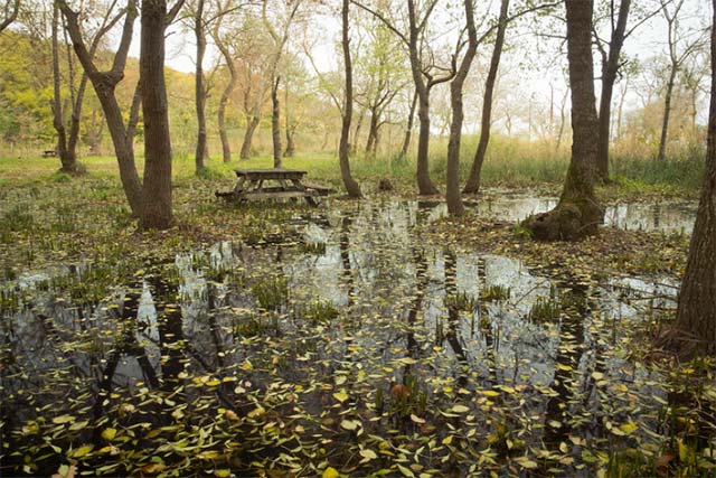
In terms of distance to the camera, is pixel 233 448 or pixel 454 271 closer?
pixel 233 448

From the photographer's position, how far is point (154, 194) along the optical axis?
26.0ft

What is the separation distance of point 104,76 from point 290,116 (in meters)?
32.9

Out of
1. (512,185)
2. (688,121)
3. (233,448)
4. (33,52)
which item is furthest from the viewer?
(688,121)

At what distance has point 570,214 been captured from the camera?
23.7 ft

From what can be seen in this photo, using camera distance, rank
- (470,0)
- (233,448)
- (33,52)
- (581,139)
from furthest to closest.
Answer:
(33,52)
(470,0)
(581,139)
(233,448)

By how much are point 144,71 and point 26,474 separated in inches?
260

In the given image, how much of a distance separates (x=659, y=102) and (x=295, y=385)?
57.0m

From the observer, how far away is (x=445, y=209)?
11.4 metres

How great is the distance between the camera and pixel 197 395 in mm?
3041

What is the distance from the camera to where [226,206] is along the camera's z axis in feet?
37.9

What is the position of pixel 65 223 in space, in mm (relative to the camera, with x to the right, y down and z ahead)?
(-5412, -290, 8641)

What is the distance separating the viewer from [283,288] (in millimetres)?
5156

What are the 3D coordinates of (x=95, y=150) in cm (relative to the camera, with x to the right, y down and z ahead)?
(-2376, -801, 4231)

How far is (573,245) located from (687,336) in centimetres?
373

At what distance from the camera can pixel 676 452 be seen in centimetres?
240

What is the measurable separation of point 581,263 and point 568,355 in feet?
9.79

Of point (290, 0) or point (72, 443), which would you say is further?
point (290, 0)

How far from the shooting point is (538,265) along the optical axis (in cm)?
621

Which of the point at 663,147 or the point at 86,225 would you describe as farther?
the point at 663,147

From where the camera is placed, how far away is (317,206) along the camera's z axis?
12.3 meters

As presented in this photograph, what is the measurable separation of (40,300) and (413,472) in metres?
4.46

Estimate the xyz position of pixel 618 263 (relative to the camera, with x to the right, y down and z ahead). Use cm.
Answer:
(342, 32, 615)
